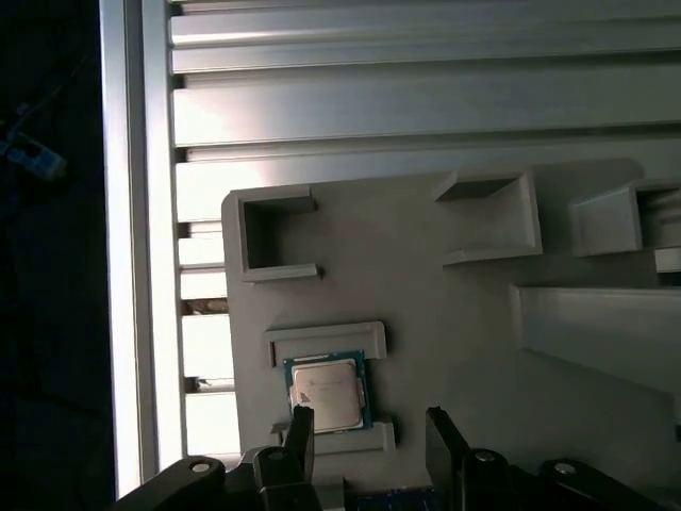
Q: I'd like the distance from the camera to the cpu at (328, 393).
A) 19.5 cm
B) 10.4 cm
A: A
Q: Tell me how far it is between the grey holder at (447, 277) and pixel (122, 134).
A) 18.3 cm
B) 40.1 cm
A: A
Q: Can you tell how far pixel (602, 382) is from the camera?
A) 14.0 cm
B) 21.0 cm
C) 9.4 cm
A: B
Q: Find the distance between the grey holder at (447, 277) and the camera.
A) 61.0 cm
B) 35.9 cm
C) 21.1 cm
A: C
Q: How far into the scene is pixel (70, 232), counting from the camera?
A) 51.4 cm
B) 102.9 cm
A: B
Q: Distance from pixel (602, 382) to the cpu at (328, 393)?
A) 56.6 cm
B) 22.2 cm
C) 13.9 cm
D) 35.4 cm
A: C
